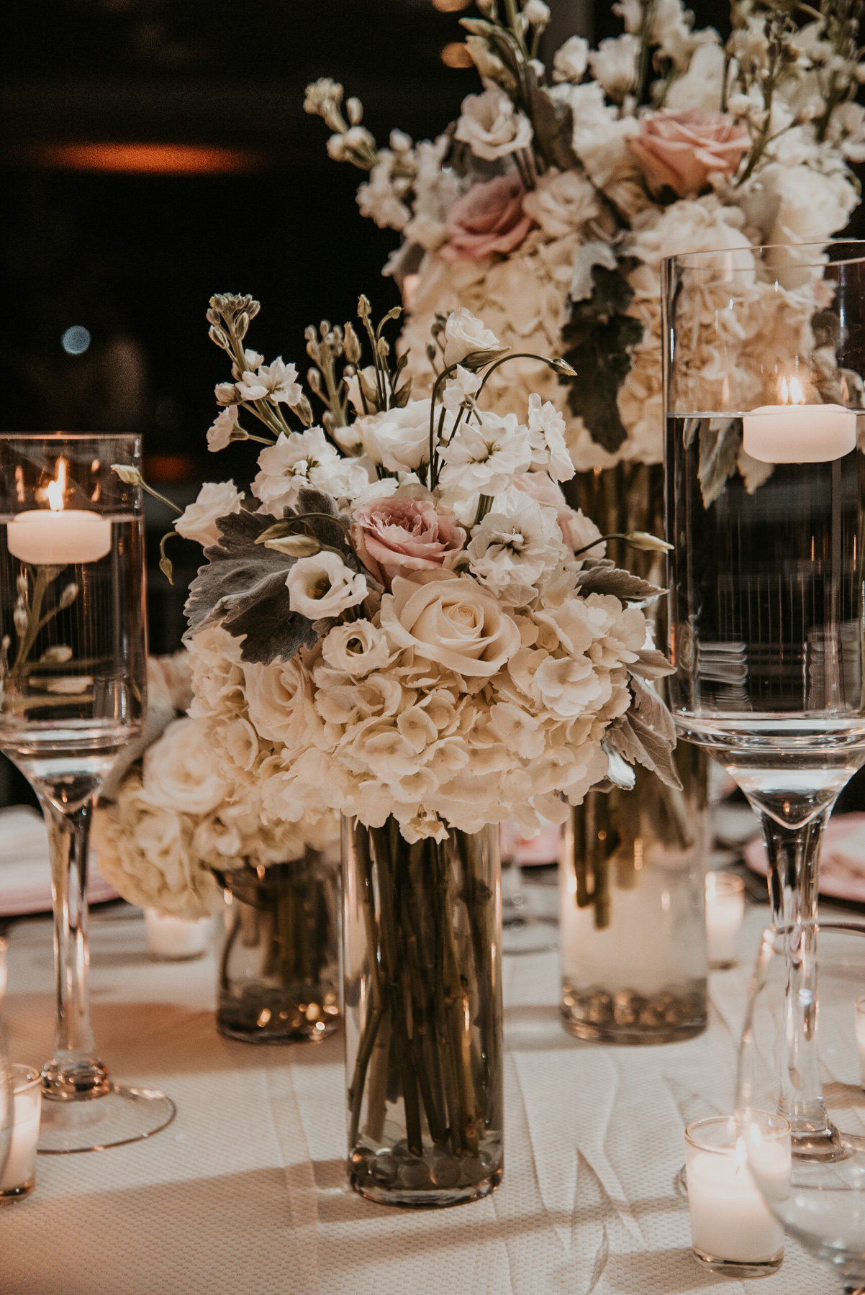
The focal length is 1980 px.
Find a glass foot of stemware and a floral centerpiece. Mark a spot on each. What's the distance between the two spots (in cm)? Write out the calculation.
Glass foot of stemware: at (103, 1119), depth ≈ 133.1 cm
Floral centerpiece: at (409, 691), depth ≈ 109.1 cm
Difference in the image plane ≈ 36.0 cm
Depth difference = 133.1 − 109.1 = 24.0 cm
Straight-line distance = √(difference in the image plane² + depth difference²) = √(36.0² + 24.0²) = 43.3 cm
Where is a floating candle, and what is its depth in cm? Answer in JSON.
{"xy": [798, 429], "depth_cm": 115.1}
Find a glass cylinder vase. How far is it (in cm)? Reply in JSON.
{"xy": [422, 1013], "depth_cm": 118.7}
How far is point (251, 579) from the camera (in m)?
1.104
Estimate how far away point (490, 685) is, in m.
1.108
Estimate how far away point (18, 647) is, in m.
1.307
